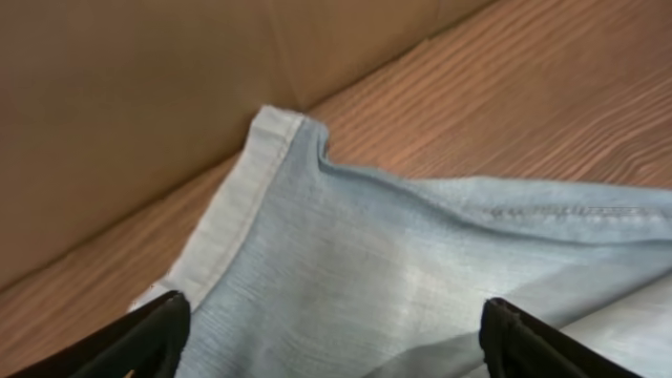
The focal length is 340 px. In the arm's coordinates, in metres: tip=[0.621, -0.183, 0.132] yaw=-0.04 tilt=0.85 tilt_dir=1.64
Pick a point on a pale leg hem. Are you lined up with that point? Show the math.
Pale leg hem: at (236, 200)
Going straight down, the gripper lands at: (360, 321)
Gap right in the image: about -0.091 m
Gap up in the image: about 0.085 m
Image right, in the arm's axes = (cos(yaw), sin(yaw)) = (cos(-0.04), sin(-0.04)) = (0.999, -0.040)
Image up, in the arm's axes = (-sin(yaw), cos(yaw)) = (0.040, 0.999)
Move = gap right * image right + gap up * image up = -0.091 * (0.999, -0.040) + 0.085 * (0.040, 0.999) = (-0.088, 0.089) m
Goal = tip + move = (0.621, -0.183) + (-0.088, 0.089) = (0.533, -0.094) m
Distance to move = sqrt((-0.088)^2 + 0.089^2) = 0.125 m
Lined up (within 0.02 m)? 0.125 >= 0.02, so no
